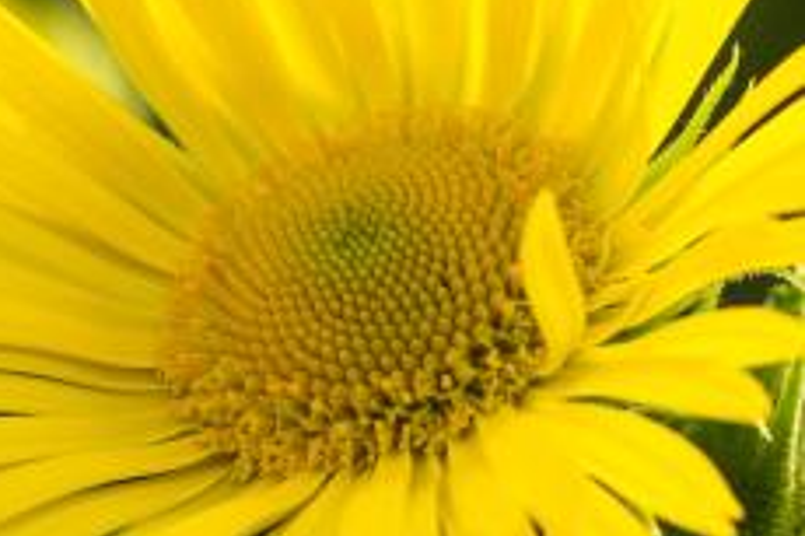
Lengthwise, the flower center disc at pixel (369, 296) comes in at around 2.3 cm.
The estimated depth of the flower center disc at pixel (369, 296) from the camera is 28.1 cm.
